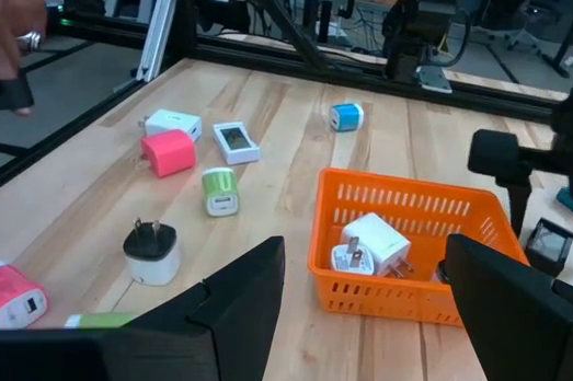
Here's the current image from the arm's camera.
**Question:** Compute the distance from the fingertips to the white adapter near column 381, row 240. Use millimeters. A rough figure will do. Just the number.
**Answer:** 180

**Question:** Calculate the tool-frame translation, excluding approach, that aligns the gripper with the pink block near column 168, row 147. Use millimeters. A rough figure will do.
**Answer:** 174 to the left; 22 down

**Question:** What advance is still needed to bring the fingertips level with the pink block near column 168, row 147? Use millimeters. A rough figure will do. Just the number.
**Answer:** 235

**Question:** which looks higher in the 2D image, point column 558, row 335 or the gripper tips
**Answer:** the gripper tips

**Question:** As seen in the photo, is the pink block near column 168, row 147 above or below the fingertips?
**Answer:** above

